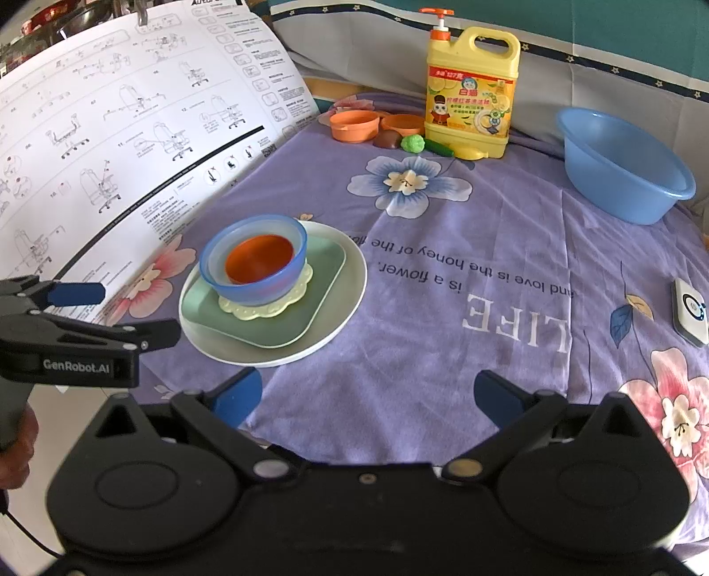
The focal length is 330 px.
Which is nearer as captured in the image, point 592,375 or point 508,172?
point 592,375

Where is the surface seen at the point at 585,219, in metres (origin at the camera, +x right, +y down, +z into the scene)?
(0.310, -0.102, 0.383)

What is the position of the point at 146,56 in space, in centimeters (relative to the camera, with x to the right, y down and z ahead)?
(-42.0, -45.2, 39.5)

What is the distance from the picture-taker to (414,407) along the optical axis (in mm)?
232

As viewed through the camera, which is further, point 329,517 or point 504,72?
point 504,72

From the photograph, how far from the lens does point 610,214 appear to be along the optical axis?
39.5cm

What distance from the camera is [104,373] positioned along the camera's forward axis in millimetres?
111

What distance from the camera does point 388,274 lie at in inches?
12.90

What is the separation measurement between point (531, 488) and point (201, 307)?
32.0 centimetres

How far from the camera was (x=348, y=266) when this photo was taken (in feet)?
1.017

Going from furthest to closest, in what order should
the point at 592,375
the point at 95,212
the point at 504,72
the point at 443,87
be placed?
the point at 443,87 → the point at 504,72 → the point at 95,212 → the point at 592,375

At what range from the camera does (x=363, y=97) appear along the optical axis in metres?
0.636

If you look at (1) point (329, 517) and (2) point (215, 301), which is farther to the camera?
(2) point (215, 301)

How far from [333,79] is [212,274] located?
0.620 meters

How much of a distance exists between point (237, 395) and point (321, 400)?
142 mm

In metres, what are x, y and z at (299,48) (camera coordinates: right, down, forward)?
(-0.161, -0.591, 0.621)

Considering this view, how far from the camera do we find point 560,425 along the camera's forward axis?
7.3 centimetres

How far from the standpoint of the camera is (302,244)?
0.280m

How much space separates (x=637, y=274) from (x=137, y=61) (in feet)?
2.881

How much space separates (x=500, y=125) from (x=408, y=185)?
0.205 m

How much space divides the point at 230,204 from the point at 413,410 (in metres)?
0.379

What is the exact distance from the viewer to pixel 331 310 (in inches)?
10.82

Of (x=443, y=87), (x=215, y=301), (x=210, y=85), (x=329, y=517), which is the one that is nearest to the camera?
(x=329, y=517)
